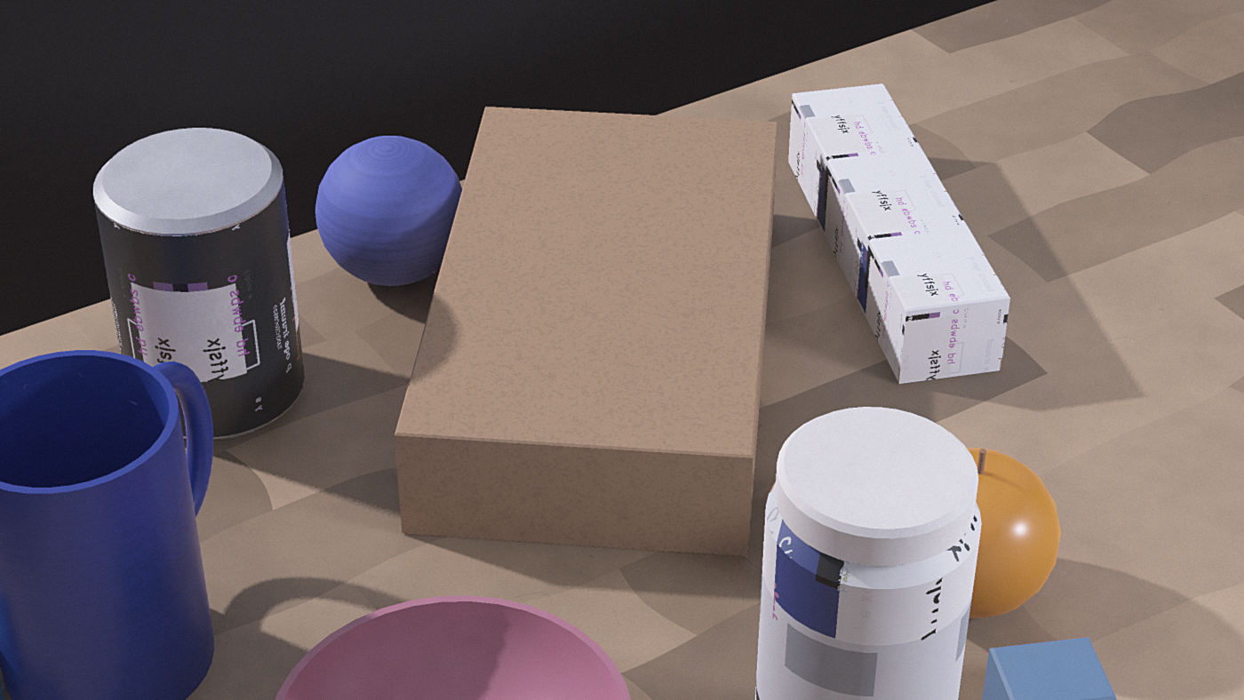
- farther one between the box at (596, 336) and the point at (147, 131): The point at (147, 131).
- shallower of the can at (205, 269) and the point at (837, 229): The can at (205, 269).
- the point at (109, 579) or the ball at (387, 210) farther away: The ball at (387, 210).
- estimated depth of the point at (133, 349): 0.896 m.
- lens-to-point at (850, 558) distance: 0.666 m.
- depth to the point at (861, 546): 0.663 m.
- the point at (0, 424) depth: 0.778 m.
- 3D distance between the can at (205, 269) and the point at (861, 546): 0.319 m.
